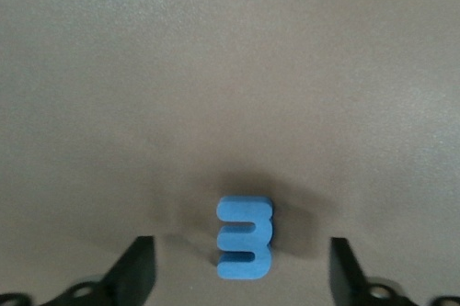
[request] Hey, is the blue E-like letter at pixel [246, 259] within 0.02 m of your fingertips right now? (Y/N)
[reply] Y
